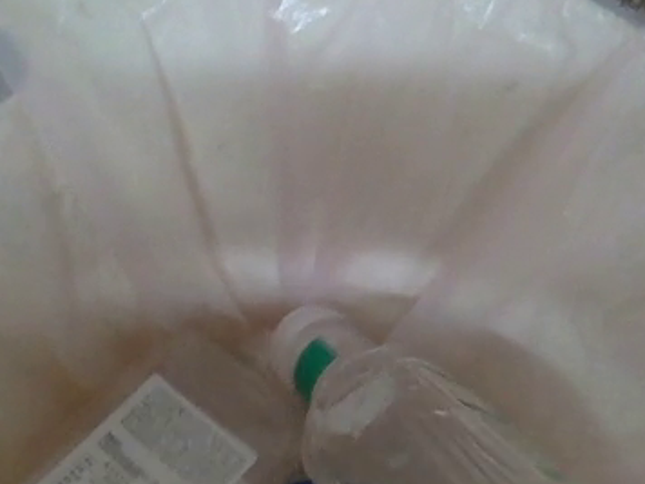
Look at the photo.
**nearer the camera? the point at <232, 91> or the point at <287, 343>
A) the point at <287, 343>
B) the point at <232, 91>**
B) the point at <232, 91>

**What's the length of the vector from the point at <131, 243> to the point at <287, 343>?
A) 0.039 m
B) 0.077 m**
B) 0.077 m

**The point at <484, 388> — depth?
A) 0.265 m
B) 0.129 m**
A) 0.265 m

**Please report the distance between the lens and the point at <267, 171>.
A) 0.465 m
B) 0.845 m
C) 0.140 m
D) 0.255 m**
D) 0.255 m

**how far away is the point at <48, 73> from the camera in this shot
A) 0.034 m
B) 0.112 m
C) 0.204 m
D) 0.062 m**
C) 0.204 m

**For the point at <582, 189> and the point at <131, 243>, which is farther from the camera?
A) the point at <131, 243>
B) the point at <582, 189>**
A) the point at <131, 243>

